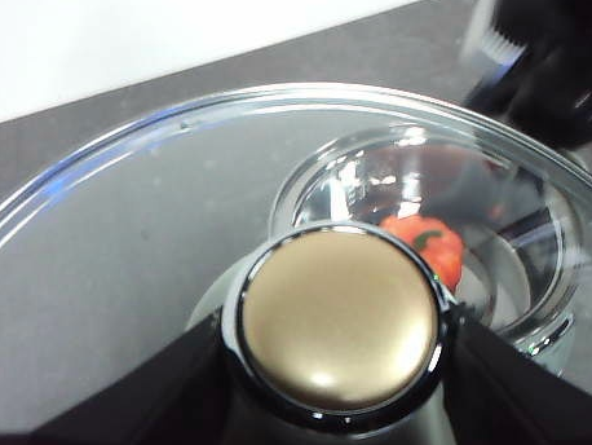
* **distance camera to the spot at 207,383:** 107 millimetres
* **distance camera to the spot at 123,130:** 201 millimetres
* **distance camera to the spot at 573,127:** 301 millimetres
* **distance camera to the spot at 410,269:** 113 millimetres
